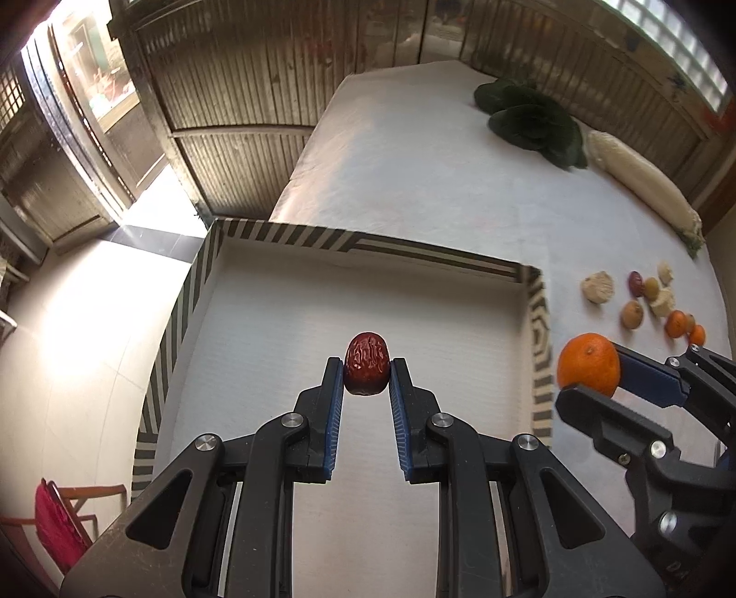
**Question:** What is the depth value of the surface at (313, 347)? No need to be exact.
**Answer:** Approx. 7 in.

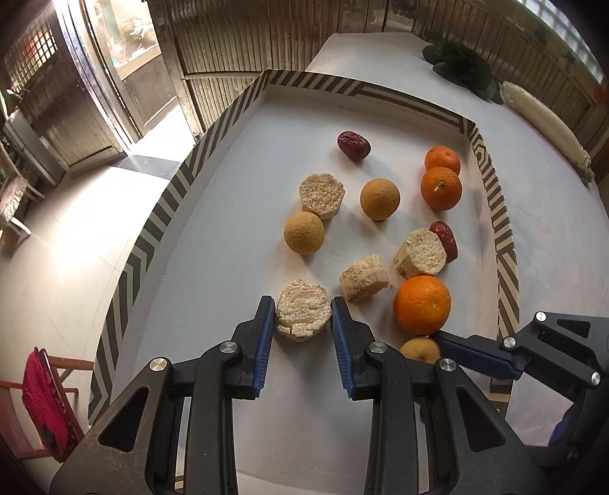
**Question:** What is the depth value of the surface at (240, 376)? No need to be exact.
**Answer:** Approx. 3 in.

